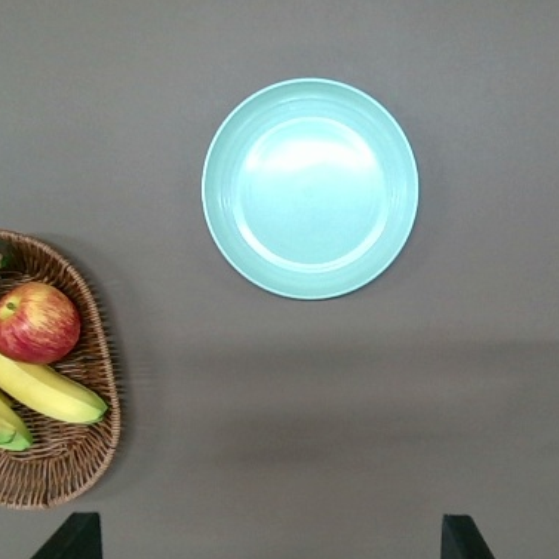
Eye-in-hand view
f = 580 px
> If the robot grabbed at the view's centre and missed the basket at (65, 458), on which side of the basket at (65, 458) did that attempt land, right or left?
right
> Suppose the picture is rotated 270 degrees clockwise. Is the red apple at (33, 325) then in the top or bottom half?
bottom
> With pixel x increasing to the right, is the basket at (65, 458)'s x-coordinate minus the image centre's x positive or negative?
negative
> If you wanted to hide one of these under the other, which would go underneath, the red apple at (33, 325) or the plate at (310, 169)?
the red apple
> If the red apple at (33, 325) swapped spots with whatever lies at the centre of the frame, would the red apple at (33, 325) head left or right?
right
